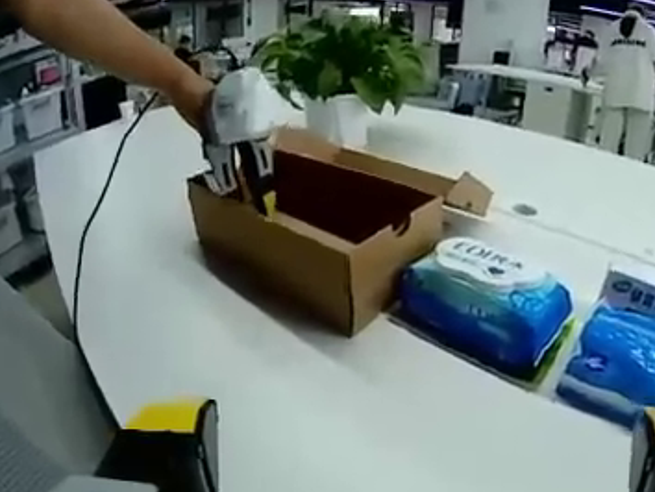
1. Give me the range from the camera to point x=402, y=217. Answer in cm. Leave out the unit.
44.9
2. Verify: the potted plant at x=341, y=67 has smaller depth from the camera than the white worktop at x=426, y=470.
No.
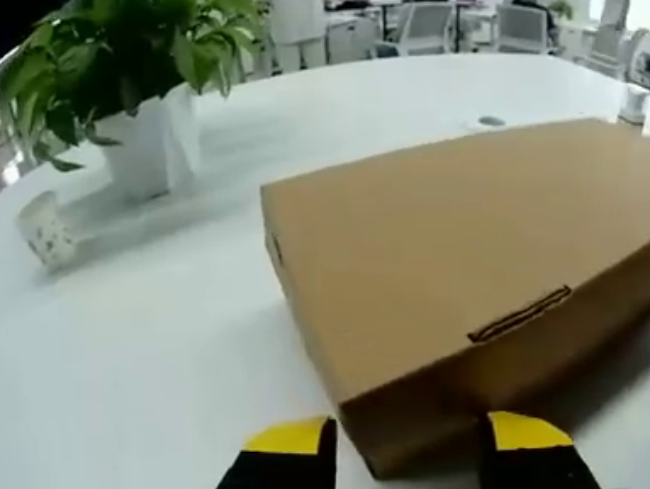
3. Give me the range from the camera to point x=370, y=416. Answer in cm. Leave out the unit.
9.5
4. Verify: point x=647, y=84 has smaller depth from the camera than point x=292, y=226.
No.
